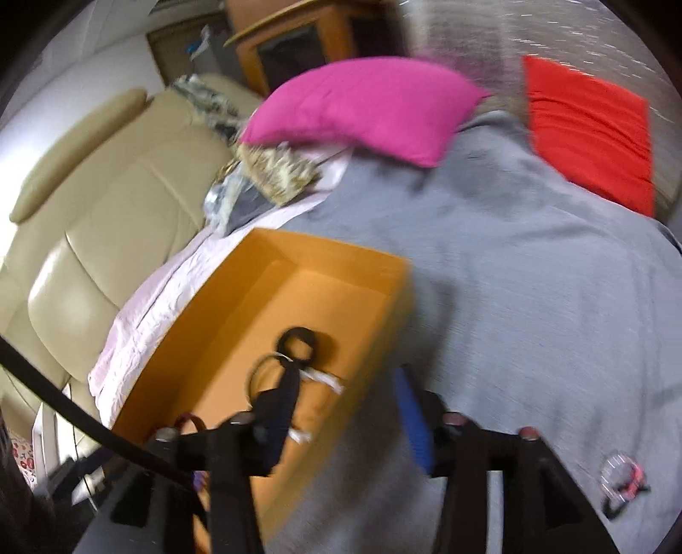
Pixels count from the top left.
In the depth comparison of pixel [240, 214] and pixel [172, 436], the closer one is pixel [172, 436].
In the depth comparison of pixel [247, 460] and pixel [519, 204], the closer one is pixel [247, 460].
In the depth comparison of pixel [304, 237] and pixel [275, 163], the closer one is pixel [304, 237].
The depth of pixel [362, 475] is 16.8 centimeters.
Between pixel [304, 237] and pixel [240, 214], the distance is 26.3 centimeters.
